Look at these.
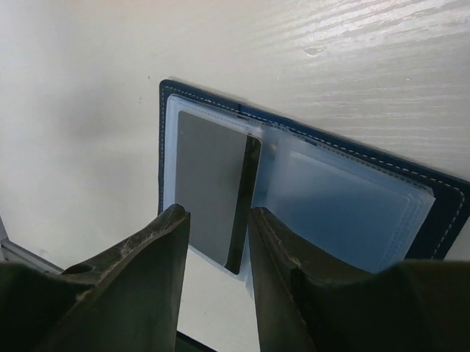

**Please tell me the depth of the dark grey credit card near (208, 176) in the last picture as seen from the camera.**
17.9 cm.

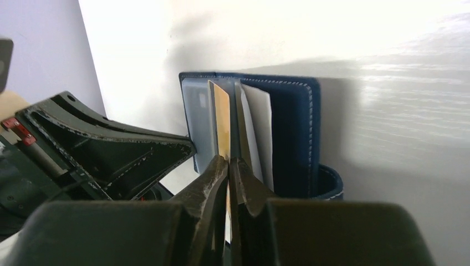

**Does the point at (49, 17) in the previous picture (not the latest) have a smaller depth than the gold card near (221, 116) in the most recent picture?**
No.

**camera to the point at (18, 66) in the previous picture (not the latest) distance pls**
30.5 cm.

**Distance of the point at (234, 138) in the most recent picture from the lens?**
14.3 cm.

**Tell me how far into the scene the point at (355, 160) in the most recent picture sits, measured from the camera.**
11.7 cm.

